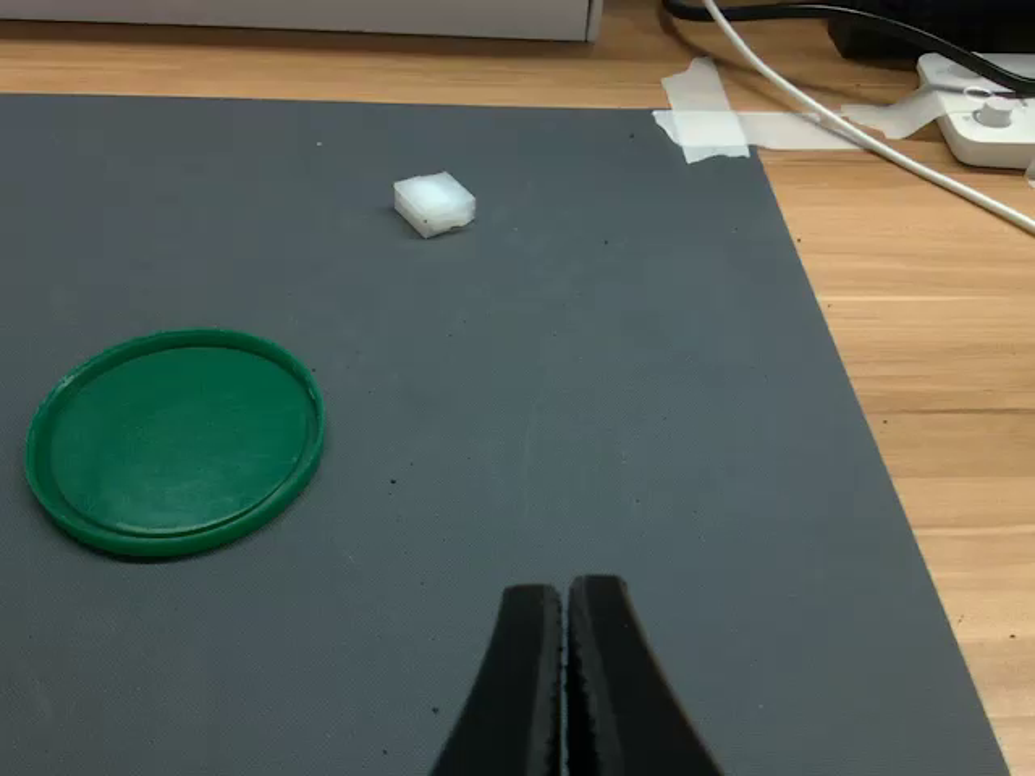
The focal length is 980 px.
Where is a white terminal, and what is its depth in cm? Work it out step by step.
Pixel: (434, 201)
Endpoints: (398, 213), (471, 195)
Size in the image = √((471 − 398)² + (213 − 195)²) = 75 px
True size ≈ 2.9 cm
Depth = focal length × true size ÷ size in the image = 980 × 2.9 ÷ 75 = 37.9 cm
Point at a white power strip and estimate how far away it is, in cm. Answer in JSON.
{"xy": [987, 110], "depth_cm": 43.4}
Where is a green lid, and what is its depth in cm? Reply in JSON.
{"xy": [175, 438], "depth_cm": 29.5}
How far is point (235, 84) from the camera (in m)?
0.447
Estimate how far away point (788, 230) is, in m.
0.393
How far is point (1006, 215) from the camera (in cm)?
40.9
